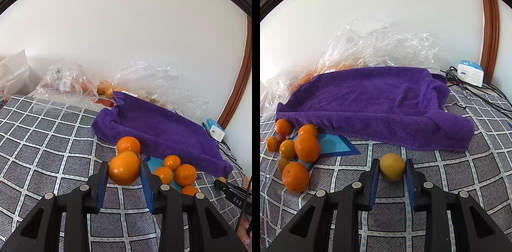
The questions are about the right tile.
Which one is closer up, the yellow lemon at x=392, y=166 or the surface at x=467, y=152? The yellow lemon at x=392, y=166.
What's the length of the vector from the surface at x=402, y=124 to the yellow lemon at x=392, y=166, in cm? Around 5.4 cm.
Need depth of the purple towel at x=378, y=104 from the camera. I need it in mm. Around 214 mm.
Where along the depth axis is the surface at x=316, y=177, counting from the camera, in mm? Around 125 mm.
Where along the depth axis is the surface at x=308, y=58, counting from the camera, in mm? Around 388 mm.
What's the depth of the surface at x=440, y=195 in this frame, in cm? Around 5.9 cm.
